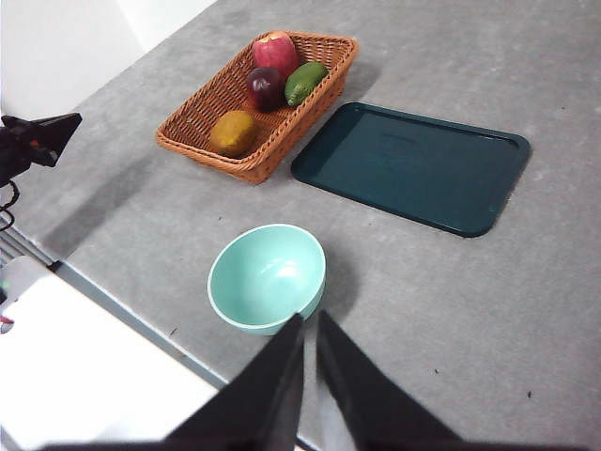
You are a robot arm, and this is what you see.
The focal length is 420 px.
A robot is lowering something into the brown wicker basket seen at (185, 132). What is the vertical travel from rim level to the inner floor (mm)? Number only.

54

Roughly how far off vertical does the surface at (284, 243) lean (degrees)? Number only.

17

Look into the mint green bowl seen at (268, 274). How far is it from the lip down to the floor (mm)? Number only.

56

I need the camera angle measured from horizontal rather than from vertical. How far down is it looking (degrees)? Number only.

49

